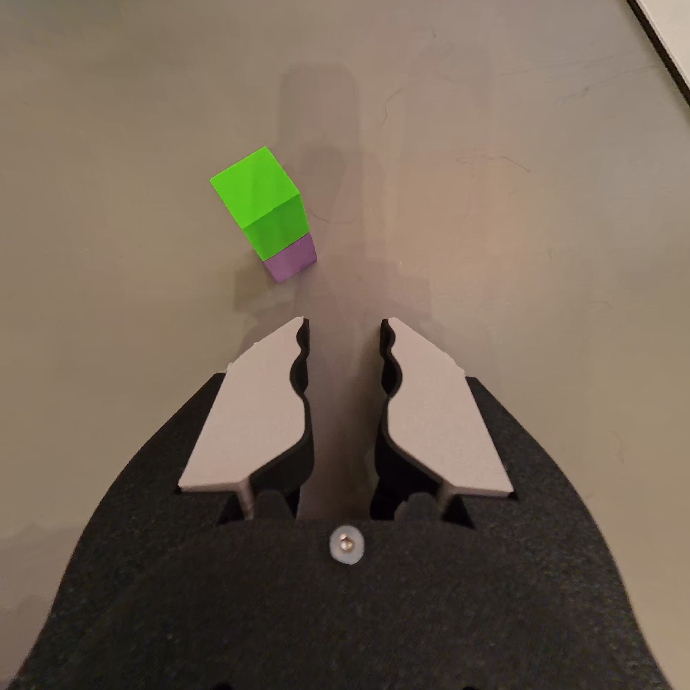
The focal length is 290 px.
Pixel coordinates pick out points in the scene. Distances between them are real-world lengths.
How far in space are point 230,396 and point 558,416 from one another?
0.14 m

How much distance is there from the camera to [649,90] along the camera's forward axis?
0.560 feet

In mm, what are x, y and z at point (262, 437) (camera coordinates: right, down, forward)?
(-20, 23, 72)

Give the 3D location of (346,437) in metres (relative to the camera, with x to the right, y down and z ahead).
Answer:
(0.001, 0.044, 0.137)

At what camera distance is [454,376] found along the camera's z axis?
0.09 m

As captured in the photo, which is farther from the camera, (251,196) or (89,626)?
(251,196)

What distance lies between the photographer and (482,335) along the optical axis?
0.14 meters

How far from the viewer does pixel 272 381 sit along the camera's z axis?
89 millimetres

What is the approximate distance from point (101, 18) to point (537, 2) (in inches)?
11.24

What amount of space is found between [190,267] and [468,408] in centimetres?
15.2

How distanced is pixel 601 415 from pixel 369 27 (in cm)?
26.4

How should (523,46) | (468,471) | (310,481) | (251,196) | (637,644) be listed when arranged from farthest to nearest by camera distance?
(523,46) > (310,481) > (251,196) > (468,471) > (637,644)

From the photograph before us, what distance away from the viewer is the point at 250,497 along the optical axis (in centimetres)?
6.3

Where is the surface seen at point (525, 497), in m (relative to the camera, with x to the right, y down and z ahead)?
(0.038, 0.032, 0.061)

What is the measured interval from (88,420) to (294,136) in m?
0.19

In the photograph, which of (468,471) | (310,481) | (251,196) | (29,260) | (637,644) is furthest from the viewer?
(29,260)

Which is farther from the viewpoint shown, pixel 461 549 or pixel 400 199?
pixel 400 199

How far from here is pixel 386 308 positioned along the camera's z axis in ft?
0.49

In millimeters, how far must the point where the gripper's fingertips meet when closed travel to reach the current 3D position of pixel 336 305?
13

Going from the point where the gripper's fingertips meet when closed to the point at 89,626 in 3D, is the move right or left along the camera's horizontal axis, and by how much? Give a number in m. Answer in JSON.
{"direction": "left", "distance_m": 0.039}

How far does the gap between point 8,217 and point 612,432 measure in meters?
0.34

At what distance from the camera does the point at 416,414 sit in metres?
0.08

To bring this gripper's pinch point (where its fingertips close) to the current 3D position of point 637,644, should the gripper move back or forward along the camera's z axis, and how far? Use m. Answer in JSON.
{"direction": "back", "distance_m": 0.100}

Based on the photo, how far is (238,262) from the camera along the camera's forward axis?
0.514ft

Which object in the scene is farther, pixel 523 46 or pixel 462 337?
pixel 523 46

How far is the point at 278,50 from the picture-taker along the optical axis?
184 millimetres

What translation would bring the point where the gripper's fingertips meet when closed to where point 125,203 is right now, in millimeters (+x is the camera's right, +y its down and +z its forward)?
(-126, -70, 22)
